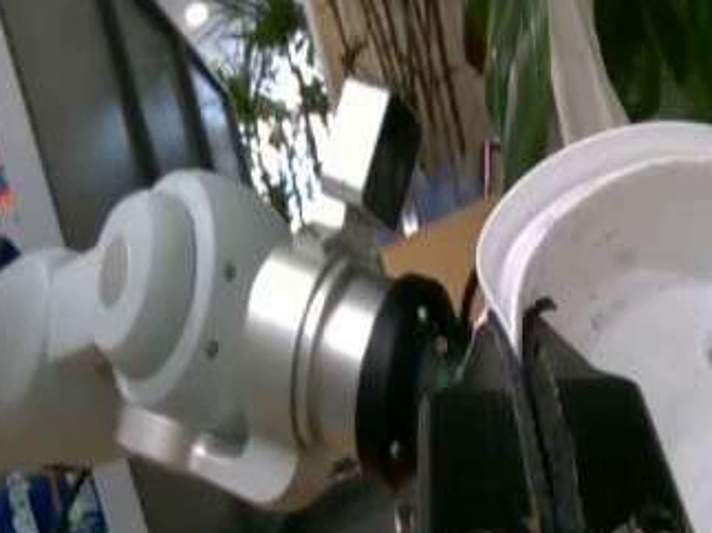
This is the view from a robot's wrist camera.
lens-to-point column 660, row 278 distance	0.16 meters
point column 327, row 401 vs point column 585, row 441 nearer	Point column 585, row 441
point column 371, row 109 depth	0.32 meters
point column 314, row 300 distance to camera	0.32 meters
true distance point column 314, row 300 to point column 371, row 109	0.07 meters
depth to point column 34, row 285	0.40 meters
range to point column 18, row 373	0.40 meters
